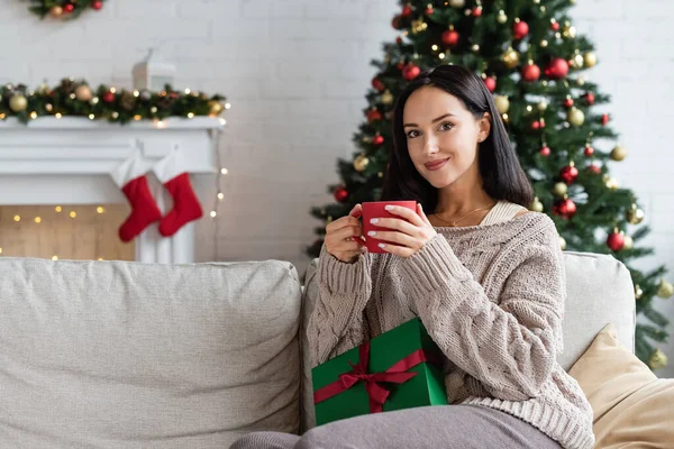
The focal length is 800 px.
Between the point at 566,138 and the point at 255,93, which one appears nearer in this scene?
the point at 566,138

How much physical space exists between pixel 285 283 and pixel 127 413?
45cm

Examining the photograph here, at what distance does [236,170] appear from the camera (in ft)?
12.1

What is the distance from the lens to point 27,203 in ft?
10.8

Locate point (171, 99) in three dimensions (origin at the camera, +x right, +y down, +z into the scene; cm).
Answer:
(-66, -50, 318)

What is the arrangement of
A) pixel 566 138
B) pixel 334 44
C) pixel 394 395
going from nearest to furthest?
pixel 394 395
pixel 566 138
pixel 334 44

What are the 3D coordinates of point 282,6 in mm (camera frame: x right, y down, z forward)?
(-246, -988, 3621)

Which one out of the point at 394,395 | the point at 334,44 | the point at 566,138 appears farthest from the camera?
the point at 334,44

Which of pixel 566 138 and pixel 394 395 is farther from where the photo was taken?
pixel 566 138

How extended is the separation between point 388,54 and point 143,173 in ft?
3.57

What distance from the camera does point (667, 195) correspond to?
3.64 meters

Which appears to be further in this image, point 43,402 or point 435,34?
point 435,34

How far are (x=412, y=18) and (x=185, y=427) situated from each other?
182cm

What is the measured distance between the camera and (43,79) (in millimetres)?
3617

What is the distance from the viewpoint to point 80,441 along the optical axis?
67.0 inches

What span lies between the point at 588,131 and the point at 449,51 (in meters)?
0.56

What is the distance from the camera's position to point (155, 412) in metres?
1.73

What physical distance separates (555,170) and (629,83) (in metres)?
1.14

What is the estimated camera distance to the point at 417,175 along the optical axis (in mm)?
1869

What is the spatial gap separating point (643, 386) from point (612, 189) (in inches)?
52.1

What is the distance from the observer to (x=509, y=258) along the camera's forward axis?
5.16 feet

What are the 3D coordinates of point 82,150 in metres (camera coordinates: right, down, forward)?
(-1.02, -0.30, 3.22)

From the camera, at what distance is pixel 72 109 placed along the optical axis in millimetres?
3162
